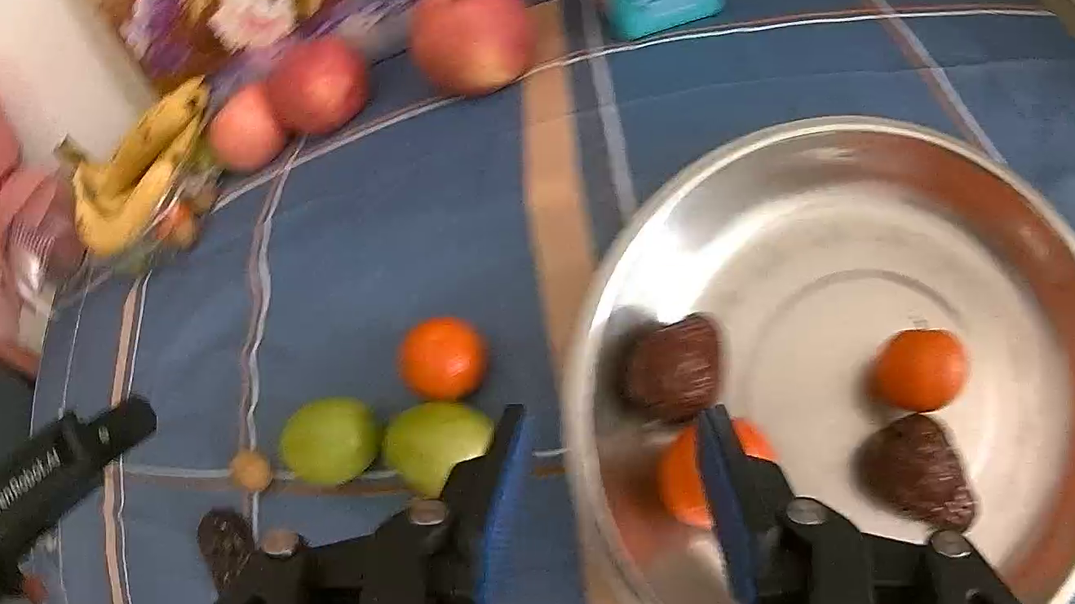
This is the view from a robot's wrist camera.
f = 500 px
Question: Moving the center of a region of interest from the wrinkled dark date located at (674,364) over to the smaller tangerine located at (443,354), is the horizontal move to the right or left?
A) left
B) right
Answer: A

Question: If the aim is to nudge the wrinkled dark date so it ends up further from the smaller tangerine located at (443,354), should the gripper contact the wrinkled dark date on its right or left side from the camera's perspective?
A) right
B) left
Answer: B

